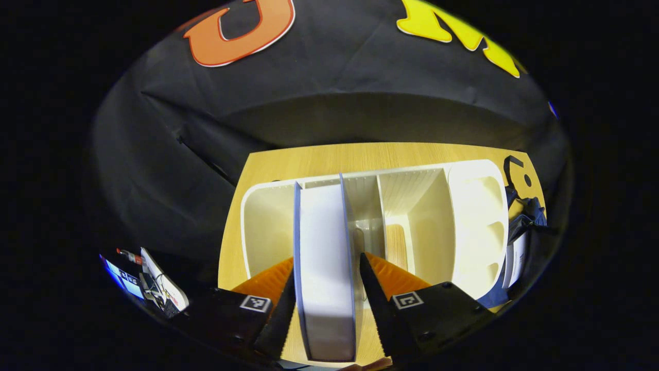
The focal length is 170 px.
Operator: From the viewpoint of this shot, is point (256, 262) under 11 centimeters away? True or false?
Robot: False
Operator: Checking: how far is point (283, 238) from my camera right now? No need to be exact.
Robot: 24 centimeters
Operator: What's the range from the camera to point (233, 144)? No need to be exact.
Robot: 47 centimeters
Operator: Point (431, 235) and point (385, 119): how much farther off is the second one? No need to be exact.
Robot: 13 centimeters
